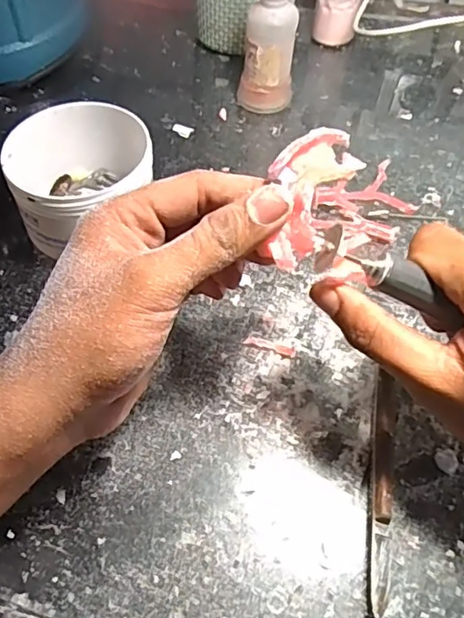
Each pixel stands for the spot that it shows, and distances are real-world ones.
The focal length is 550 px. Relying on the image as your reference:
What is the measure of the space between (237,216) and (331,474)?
0.476 feet

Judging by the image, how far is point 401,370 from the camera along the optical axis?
0.23 metres

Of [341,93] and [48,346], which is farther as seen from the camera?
[341,93]

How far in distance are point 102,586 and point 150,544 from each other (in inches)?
1.15

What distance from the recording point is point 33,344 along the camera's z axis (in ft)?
0.69

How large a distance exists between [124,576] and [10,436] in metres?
0.10

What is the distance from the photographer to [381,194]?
407 millimetres

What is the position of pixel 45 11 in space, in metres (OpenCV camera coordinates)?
(-0.161, -0.252, 0.469)

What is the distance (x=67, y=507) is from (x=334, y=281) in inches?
6.70

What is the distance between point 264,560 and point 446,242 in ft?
0.54

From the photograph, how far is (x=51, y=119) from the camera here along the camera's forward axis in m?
0.36

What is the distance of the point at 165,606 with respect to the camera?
0.24 m

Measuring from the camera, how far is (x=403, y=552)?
0.26 m

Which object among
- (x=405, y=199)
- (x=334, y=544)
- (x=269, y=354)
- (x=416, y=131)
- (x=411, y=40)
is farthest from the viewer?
(x=411, y=40)

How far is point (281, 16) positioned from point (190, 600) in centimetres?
38.9

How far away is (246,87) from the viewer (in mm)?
458

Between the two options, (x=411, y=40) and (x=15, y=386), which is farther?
(x=411, y=40)

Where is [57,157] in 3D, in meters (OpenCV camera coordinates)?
(-0.122, -0.105, 0.377)

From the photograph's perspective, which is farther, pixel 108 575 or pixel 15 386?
pixel 108 575

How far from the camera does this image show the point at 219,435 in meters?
0.29

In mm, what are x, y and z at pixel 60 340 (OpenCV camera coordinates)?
(-67, 12, 205)

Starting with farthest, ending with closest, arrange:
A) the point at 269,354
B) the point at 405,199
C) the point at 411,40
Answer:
the point at 411,40, the point at 405,199, the point at 269,354

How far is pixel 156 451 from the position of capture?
286 millimetres
